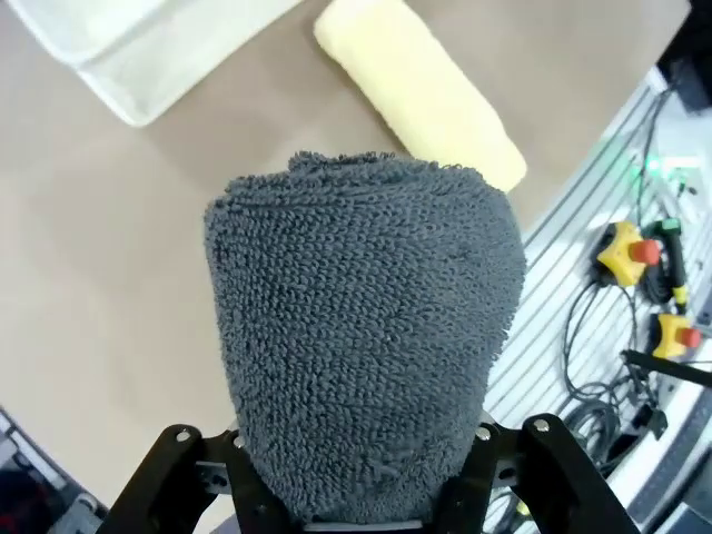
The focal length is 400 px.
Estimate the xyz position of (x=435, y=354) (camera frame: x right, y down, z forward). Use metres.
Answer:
(0.017, 0.017, 0.083)

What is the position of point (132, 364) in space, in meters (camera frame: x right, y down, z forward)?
(-0.196, 0.081, 0.315)

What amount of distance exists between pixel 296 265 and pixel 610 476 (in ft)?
2.66

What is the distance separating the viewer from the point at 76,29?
0.869 feet

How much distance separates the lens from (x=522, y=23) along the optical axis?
0.36 m

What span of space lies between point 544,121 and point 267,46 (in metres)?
0.29

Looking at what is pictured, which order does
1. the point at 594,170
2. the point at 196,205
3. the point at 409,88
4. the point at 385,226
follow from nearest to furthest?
the point at 385,226 → the point at 409,88 → the point at 196,205 → the point at 594,170

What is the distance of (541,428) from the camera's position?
0.10 meters

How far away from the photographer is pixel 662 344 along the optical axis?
1.939 feet

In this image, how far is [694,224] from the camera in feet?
2.06

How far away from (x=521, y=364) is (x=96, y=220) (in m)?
0.57

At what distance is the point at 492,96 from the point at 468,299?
35.2 cm

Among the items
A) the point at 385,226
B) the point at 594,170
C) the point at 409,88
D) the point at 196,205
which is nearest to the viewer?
the point at 385,226

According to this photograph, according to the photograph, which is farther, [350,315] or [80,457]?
[80,457]

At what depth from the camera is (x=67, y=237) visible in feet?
0.96

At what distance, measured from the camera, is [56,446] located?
0.30 m

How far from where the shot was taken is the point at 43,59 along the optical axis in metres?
0.27

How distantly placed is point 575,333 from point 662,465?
0.45m

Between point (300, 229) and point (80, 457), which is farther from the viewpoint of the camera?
point (80, 457)

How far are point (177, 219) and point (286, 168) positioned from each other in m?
0.10

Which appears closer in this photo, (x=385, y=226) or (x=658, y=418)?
(x=385, y=226)

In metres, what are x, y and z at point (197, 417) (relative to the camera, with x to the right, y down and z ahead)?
(-0.142, 0.130, 0.330)

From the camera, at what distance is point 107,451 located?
313 mm
